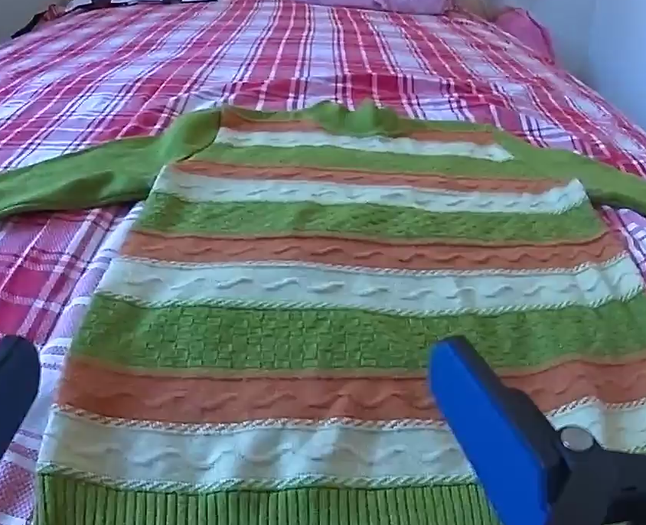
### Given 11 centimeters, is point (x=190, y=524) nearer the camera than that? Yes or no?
no

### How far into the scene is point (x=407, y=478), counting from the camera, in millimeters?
Estimated at 218 millimeters.

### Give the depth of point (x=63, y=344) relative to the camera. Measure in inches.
Estimated at 9.8 inches.

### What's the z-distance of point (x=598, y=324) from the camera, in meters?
About 0.297 meters.

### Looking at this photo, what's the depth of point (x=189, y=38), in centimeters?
Approximately 92.6 centimeters.

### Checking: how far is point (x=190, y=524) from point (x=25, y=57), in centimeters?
Approximately 106.8 centimeters.

